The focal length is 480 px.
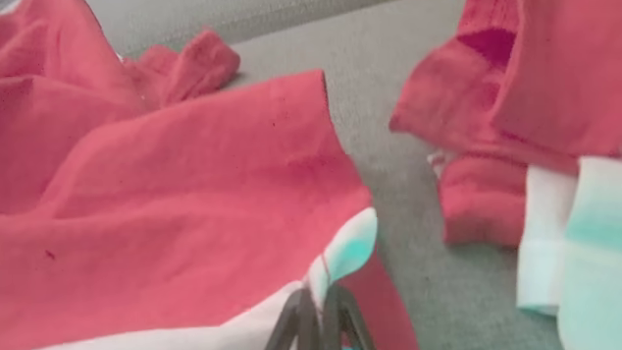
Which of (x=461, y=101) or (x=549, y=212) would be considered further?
(x=461, y=101)

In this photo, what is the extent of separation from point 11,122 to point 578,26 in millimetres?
208

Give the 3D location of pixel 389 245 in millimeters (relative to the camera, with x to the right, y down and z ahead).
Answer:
(24, 22, 148)

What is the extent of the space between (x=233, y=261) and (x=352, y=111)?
102mm

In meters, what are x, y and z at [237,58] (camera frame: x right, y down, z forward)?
(-0.039, -0.061, 0.276)

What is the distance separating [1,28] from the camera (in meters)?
0.282

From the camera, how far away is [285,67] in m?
0.272

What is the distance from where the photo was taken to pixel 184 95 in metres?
0.247

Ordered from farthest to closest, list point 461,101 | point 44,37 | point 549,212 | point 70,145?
1. point 44,37
2. point 70,145
3. point 461,101
4. point 549,212

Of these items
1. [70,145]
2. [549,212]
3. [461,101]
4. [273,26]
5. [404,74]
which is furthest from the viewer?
[273,26]

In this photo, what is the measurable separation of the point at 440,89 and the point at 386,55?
0.362ft

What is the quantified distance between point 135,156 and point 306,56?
0.450 ft

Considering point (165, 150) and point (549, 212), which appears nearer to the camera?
point (549, 212)

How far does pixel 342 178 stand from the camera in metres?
0.148

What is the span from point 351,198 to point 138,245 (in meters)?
0.064

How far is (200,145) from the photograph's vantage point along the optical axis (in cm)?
16.2

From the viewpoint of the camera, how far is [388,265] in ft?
0.464

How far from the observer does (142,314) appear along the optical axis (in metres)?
0.124

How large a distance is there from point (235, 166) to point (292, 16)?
15.53 inches

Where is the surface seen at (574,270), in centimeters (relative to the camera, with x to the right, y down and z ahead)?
(6.4, 2.3, 11.5)

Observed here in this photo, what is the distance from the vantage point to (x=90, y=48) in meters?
0.245

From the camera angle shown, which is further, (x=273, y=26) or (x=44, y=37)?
(x=273, y=26)

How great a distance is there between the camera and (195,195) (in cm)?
15.7
